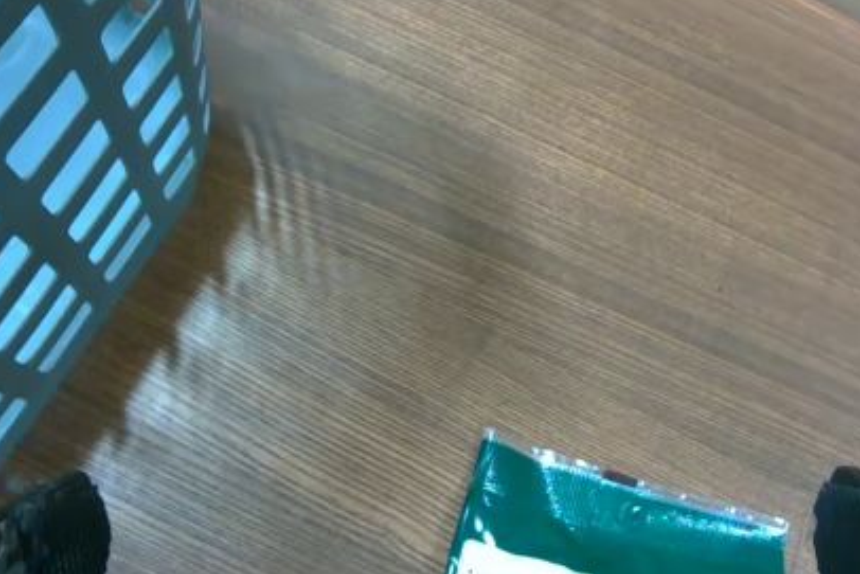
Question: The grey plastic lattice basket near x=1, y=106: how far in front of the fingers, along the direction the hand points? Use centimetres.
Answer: 7.3 cm

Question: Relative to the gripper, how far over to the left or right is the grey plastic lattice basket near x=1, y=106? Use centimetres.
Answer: left by 9.8 cm

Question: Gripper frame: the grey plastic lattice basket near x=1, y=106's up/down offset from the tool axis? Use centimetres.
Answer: up by 3.9 cm

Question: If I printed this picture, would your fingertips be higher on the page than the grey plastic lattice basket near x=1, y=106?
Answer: no

